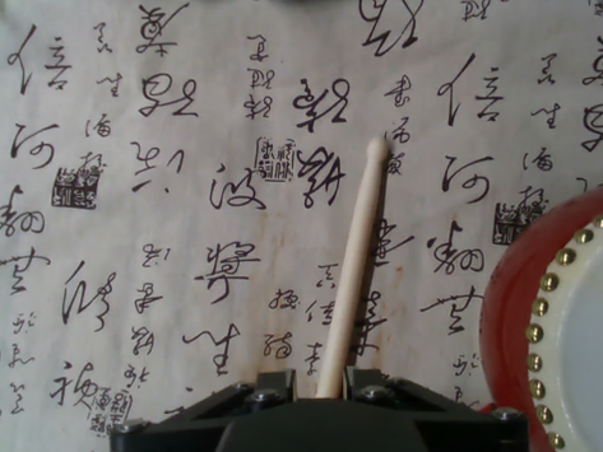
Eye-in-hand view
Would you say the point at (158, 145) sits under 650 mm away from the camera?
Yep.

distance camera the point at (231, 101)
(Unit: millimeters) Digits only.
408

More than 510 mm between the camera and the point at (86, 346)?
Nope.

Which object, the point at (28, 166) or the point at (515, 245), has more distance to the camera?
point at (28, 166)

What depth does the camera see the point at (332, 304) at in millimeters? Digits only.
390

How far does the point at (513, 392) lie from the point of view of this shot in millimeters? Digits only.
295

